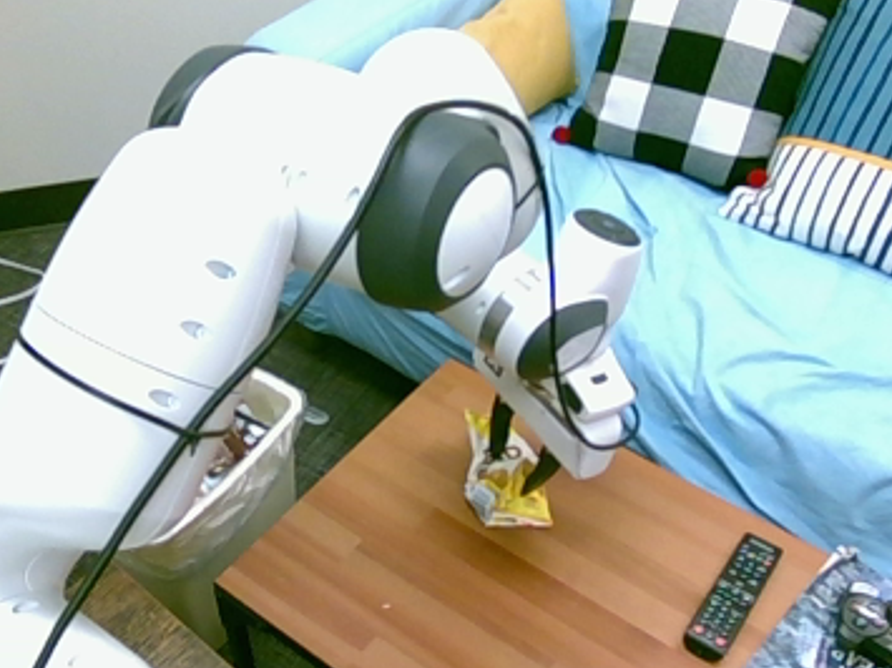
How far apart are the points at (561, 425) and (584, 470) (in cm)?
5.2
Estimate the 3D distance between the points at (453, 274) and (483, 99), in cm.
13.9
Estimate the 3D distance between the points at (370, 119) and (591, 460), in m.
0.579
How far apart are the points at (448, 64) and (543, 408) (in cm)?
51.9
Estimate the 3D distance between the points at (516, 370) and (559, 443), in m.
0.168
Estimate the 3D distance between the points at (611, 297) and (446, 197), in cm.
47.9
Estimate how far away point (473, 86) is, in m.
0.561
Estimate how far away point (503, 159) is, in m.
0.486
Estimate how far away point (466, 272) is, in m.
0.485
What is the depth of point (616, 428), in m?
0.981
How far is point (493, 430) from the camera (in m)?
1.131
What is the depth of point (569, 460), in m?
1.010
